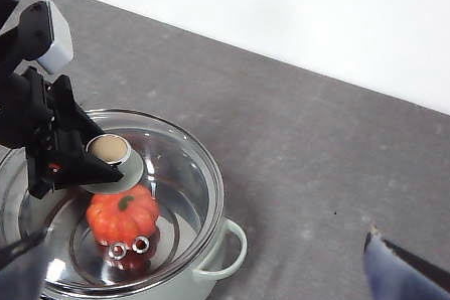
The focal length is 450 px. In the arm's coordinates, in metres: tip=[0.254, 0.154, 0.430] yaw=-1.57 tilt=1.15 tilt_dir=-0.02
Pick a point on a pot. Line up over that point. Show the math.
Pot: at (104, 299)
Going straight down, the gripper lands: below the picture
Error right in the picture ≈ -0.078 m
Error up in the picture ≈ 0.125 m
Picture right, in the arm's axes = (cos(yaw), sin(yaw)) = (cos(-1.57), sin(-1.57)) = (0.001, -1.000)
Picture up, in the arm's axes = (-sin(yaw), cos(yaw)) = (1.000, 0.001)
Move = error right * picture right + error up * picture up = -0.078 * (0.001, -1.000) + 0.125 * (1.000, 0.001) = (0.125, 0.078) m
Target = tip + move = (0.254, 0.154) + (0.125, 0.078) = (0.379, 0.232) m
Length of the move = sqrt(0.125^2 + 0.078^2) = 0.147 m
Already lined up (within 0.02 m)? 0.147 >= 0.02, so no
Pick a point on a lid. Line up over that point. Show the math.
Lid: at (180, 175)
Going straight down, the gripper lands: below the picture
Error right in the picture ≈ -0.016 m
Error up in the picture ≈ 0.310 m
Picture right, in the arm's axes = (cos(yaw), sin(yaw)) = (cos(-1.57), sin(-1.57)) = (0.001, -1.000)
Picture up, in the arm's axes = (-sin(yaw), cos(yaw)) = (1.000, 0.001)
Move = error right * picture right + error up * picture up = -0.016 * (0.001, -1.000) + 0.310 * (1.000, 0.001) = (0.310, 0.016) m
Target = tip + move = (0.254, 0.154) + (0.310, 0.016) = (0.564, 0.170) m
Length of the move = sqrt(0.310^2 + 0.016^2) = 0.310 m
Already lined up (within 0.02 m)? 0.310 >= 0.02, so no
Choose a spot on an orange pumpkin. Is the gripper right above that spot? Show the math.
Orange pumpkin: at (120, 217)
Going straight down, the gripper lands: below the picture
Error right in the picture ≈ -0.081 m
Error up in the picture ≈ 0.235 m
Picture right, in the arm's axes = (cos(yaw), sin(yaw)) = (cos(-1.57), sin(-1.57)) = (0.001, -1.000)
Picture up, in the arm's axes = (-sin(yaw), cos(yaw)) = (1.000, 0.001)
Move = error right * picture right + error up * picture up = -0.081 * (0.001, -1.000) + 0.235 * (1.000, 0.001) = (0.235, 0.081) m
Target = tip + move = (0.254, 0.154) + (0.235, 0.081) = (0.489, 0.235) m
Length of the move = sqrt(0.235^2 + 0.081^2) = 0.249 m
Lined up (within 0.02 m)? 0.249 >= 0.02, so no
